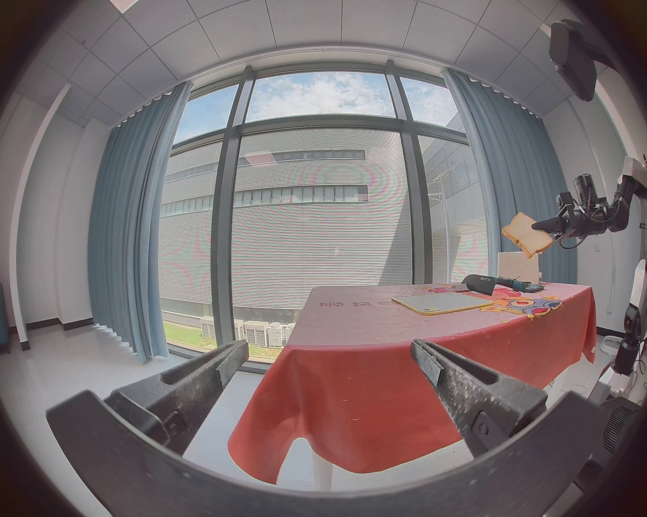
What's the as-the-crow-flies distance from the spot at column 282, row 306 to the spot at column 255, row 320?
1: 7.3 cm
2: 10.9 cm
1

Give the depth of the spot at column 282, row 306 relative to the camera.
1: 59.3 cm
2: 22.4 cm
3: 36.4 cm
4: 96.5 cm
3

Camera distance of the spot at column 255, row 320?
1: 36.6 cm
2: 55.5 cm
1

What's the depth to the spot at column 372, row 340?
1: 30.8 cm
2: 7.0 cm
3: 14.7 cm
2

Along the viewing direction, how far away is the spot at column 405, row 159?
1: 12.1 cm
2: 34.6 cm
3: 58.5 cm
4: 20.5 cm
2

